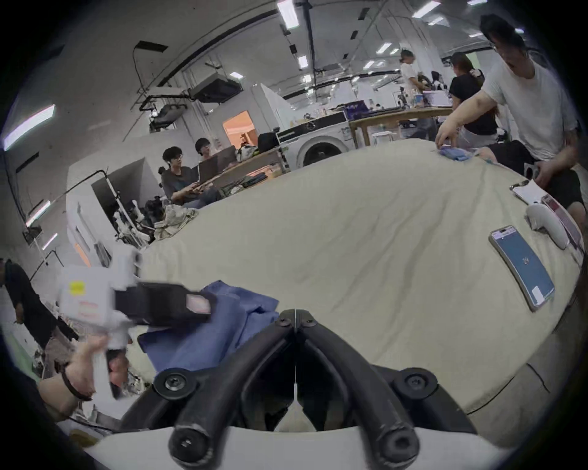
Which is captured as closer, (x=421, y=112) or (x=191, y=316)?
(x=191, y=316)

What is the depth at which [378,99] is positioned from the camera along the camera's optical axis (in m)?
5.502

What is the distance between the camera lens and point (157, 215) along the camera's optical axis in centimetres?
381.2

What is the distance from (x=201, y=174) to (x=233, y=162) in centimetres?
37.6

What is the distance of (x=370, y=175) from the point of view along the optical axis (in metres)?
0.522

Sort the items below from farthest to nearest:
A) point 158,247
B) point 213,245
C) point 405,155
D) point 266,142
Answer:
point 266,142
point 158,247
point 405,155
point 213,245

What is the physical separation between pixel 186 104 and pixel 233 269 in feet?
22.564

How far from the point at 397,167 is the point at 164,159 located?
213.7cm

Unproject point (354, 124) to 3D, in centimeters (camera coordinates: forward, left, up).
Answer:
(113.6, -47.7, 87.1)

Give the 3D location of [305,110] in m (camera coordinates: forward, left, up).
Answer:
(6.332, -0.499, 5.436)

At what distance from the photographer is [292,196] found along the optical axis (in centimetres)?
60.3

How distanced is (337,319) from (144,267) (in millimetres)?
929

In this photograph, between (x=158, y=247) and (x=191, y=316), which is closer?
(x=191, y=316)

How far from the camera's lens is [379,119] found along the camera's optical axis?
105.5 cm

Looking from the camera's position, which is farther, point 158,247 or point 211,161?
point 211,161

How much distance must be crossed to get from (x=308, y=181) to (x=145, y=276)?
818mm

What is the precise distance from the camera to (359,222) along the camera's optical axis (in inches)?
12.93

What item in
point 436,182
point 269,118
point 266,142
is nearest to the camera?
point 436,182

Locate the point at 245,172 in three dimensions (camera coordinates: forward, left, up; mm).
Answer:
(1549, 462, 596)

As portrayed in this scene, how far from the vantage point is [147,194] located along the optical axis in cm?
399.5

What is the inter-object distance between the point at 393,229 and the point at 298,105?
839.4 centimetres

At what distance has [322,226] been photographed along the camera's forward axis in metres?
0.369

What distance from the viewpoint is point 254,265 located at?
34.4cm
